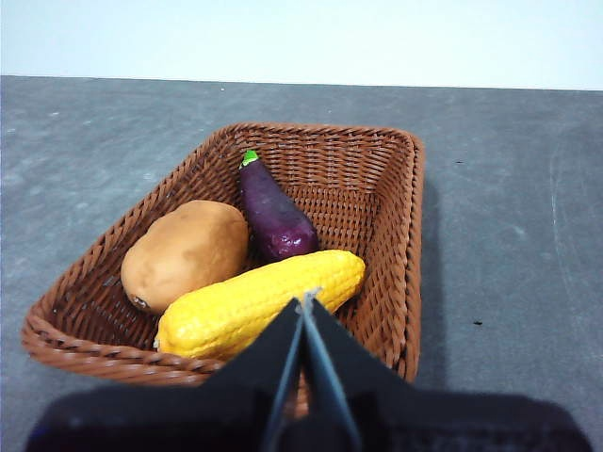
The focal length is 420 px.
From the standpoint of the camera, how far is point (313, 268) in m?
0.255

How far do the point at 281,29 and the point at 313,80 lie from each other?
0.306 feet

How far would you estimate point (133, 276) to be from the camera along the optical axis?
9.50 inches

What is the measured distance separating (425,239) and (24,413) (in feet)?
0.980

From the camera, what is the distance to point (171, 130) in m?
0.570

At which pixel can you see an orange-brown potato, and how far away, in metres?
(183,252), 0.243 metres

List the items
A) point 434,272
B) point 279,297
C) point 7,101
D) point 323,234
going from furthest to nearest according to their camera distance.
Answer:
point 7,101 > point 323,234 > point 434,272 > point 279,297

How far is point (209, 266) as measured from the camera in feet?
0.816

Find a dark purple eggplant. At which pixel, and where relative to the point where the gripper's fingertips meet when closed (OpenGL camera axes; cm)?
(272, 218), offset (-2.5, 3.0, -15.9)

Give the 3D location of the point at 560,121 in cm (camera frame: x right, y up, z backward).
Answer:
(32.3, 13.3, -55.0)

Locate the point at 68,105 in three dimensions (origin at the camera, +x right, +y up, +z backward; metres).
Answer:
(-0.375, 0.185, -0.665)

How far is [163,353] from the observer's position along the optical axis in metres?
0.186

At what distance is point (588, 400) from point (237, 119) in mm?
510

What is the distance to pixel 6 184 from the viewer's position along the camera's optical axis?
0.455 metres

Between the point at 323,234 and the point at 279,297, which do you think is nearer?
the point at 279,297

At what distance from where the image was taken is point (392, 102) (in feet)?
2.087

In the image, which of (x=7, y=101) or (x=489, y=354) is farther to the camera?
(x=7, y=101)

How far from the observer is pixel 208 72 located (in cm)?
74.7

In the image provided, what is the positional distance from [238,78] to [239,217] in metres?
0.530

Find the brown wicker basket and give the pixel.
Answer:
[385,217]
